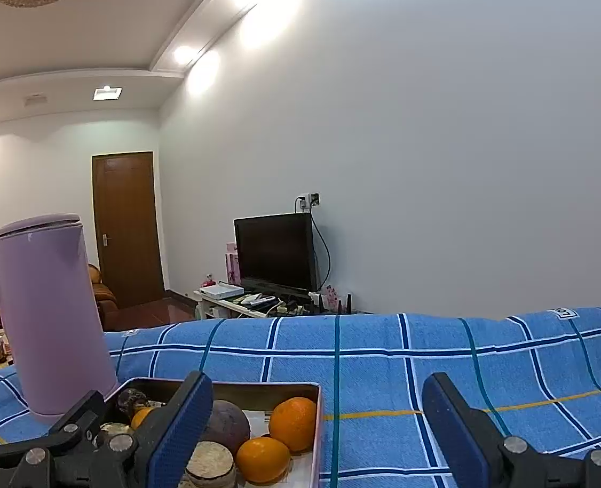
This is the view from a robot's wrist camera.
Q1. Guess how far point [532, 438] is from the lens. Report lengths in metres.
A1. 0.193 metres

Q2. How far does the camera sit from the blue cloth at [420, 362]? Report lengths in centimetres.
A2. 32.3 centimetres

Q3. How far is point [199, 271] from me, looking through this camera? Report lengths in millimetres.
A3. 3365 millimetres

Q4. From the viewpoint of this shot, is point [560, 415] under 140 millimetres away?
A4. nope

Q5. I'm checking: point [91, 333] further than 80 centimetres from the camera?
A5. nope

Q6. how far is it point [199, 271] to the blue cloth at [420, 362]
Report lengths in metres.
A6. 3.276 metres

